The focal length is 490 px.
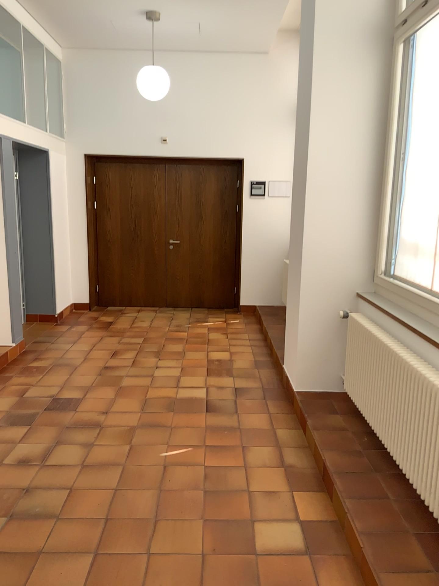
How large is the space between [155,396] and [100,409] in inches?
19.2

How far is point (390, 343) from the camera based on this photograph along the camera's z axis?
2.70 metres

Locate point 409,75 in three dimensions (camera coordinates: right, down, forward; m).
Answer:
(1.37, -1.52, 3.50)

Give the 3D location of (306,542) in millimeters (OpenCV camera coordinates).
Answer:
(422, 1228, 2338)

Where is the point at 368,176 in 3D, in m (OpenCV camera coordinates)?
(1.13, -0.83, 3.67)

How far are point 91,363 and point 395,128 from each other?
339 cm

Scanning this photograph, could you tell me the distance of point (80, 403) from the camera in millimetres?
3842

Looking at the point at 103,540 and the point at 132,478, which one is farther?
the point at 132,478

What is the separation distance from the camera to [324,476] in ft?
9.33

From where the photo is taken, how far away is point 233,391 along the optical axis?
4.20 metres

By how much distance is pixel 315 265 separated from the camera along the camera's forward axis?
3.79m

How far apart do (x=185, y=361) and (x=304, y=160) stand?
2.30m

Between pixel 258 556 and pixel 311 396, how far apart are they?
179 centimetres

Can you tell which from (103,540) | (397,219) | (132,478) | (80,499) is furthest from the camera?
(397,219)

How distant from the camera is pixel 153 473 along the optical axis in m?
2.90

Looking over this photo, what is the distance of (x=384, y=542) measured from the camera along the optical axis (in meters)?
2.18

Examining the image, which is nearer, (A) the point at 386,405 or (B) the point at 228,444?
(A) the point at 386,405

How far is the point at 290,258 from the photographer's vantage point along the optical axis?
395cm

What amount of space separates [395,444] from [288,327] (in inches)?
56.2

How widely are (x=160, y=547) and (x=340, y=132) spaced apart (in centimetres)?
295

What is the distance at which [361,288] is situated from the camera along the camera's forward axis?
12.4 ft

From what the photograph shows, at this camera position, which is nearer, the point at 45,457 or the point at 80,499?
the point at 80,499

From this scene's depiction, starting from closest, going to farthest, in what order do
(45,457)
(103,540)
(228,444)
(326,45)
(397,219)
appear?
(103,540) → (45,457) → (228,444) → (326,45) → (397,219)
